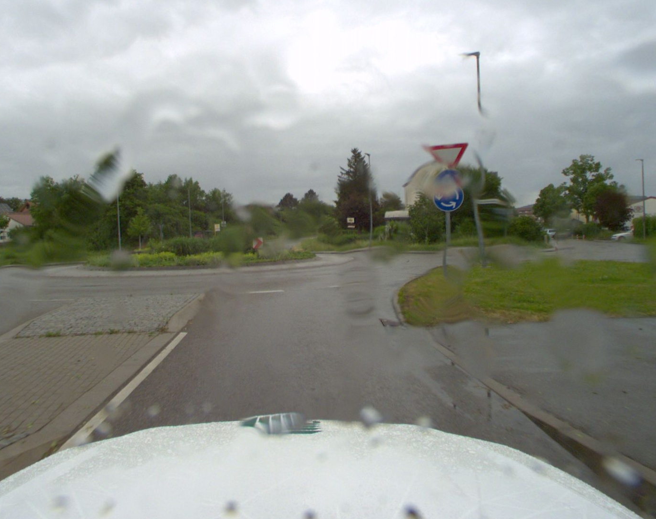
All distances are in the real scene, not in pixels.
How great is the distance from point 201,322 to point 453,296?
5.49m

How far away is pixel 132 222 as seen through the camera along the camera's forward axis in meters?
53.8

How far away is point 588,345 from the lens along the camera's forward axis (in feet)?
22.3

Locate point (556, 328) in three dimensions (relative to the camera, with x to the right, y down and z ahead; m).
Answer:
(3.59, 1.08, 7.89)

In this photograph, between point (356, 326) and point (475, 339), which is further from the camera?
point (356, 326)

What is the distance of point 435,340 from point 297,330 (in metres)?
2.22

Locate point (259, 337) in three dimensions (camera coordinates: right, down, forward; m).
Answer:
(-1.13, 1.22, 7.32)

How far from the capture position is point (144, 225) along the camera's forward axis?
1889 inches

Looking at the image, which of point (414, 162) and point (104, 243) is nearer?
point (414, 162)

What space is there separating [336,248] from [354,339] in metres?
35.7

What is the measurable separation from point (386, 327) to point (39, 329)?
614 cm

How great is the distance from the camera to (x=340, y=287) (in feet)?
44.4

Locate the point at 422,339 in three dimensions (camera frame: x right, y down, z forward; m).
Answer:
(1.42, 1.21, 7.42)

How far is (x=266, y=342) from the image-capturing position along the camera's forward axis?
23.0 feet

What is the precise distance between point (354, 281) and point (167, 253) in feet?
38.8

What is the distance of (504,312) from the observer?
29.9 ft

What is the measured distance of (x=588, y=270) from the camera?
16631mm

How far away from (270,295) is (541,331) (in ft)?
21.5

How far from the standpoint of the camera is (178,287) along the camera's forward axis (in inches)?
544

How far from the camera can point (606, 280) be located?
1326 cm

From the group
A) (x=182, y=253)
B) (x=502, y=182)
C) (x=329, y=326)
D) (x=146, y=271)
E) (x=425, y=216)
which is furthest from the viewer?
(x=502, y=182)

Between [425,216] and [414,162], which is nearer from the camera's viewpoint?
[414,162]

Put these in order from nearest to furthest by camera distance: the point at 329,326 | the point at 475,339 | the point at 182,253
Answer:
the point at 475,339 → the point at 329,326 → the point at 182,253
